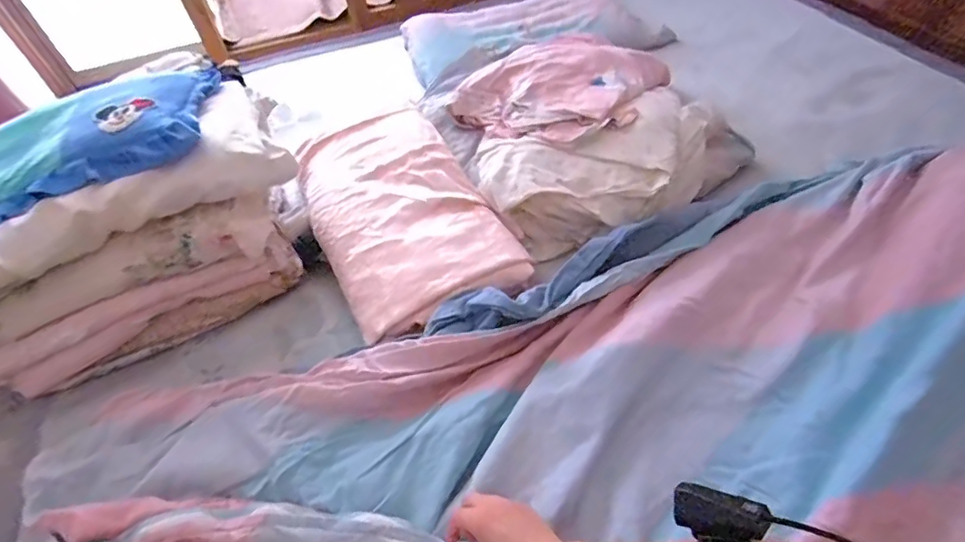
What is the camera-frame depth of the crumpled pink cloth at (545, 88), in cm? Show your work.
Opposite edges: (452, 116), (667, 67)
Real size parallel to the image plane ≈ 44.0 cm
Apparent size = √((667 − 452)² + (116 − 67)²) = 221 px
Focal length ≈ 520 px
Depth = focal length × real size / apparent size = 520 × 44.0 / 221 = 103.5 cm
